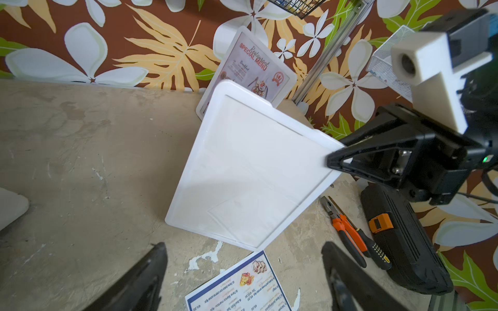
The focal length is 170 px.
From the hand camera's perspective, the DIM SUM INN menu located at column 246, row 288 is offset from the gripper centerline by 21.7 cm down.
Measured from the camera, the DIM SUM INN menu located at column 246, row 288 is 27.7 cm away.
To line the gripper up with the DIM SUM INN menu located at column 246, row 288, it needs to move 0.2 cm left.
